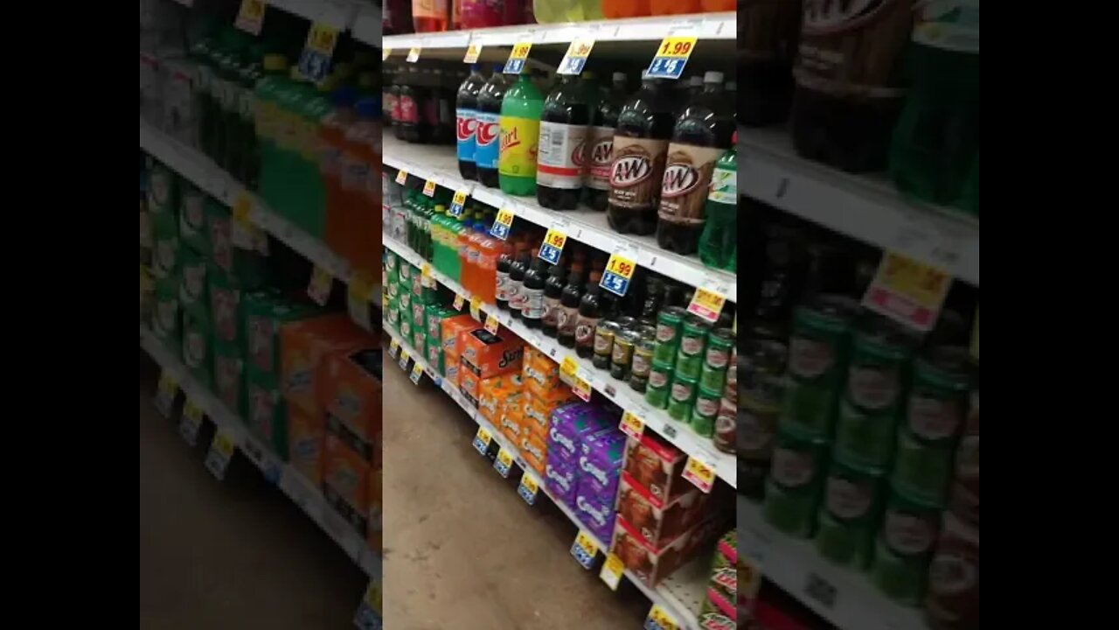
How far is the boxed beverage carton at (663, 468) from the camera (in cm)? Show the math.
Opposite edges: (630, 442), (688, 491)
True size ≈ 19.6 cm
Apparent size = sqrt((688 - 630)^2 + (491 - 442)^2) = 76 px
Focal length ≈ 690 px
Depth = focal length * true size / apparent size = 690 * 19.6 / 76 = 177.9 cm
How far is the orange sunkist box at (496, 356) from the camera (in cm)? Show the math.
Opposite edges: (460, 353), (523, 353)
True size ≈ 23.7 cm
Apparent size = 523 - 460 = 63 px
Depth = focal length * true size / apparent size = 690 * 23.7 / 63 = 259.6 cm
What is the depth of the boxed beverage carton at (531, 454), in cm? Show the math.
Opposite edges: (535, 433), (535, 472)
True size ≈ 13.1 cm
Apparent size = 472 - 433 = 39 px
Depth = focal length * true size / apparent size = 690 * 13.1 / 39 = 231.8 cm
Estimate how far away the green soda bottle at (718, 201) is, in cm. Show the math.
Opposite edges: (732, 145), (730, 271)
True size ≈ 27.7 cm
Apparent size = sqrt((732 - 730)^2 + (271 - 145)^2) = 126 px
Depth = focal length * true size / apparent size = 690 * 27.7 / 126 = 151.7 cm
